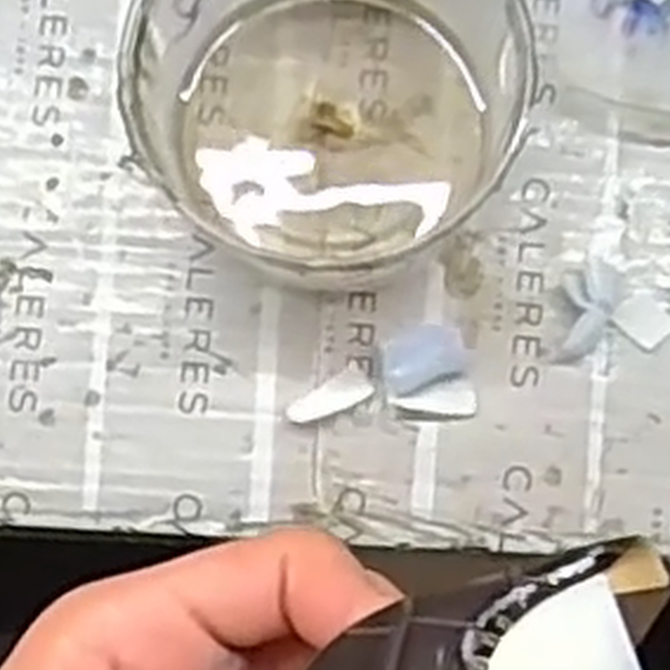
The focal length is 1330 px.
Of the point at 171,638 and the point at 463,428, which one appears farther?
the point at 463,428

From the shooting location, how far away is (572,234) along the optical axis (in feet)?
1.45

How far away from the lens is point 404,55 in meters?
0.45

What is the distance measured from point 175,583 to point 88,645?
19mm

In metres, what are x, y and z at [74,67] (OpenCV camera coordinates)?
(-0.087, -0.089, 0.457)

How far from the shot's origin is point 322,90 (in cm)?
44.9

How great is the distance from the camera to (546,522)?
424 millimetres

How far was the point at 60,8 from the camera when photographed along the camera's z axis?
46.1 centimetres

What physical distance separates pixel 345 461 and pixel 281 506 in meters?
0.03

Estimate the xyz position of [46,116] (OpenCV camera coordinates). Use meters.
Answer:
(-0.096, -0.072, 0.453)

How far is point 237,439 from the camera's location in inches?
16.90

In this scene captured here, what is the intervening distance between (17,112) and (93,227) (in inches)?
1.88

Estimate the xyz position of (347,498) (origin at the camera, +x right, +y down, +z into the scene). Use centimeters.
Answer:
(0.4, 5.3, 42.5)

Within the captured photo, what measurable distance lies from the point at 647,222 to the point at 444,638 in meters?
0.25

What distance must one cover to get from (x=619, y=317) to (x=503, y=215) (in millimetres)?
51

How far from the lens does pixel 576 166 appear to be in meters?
0.45

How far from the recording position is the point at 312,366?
1.421 feet

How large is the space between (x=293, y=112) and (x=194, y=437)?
11.2 centimetres

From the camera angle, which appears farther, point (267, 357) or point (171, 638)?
point (267, 357)

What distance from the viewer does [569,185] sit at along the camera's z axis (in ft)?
1.46

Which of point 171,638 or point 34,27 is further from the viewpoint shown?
point 34,27
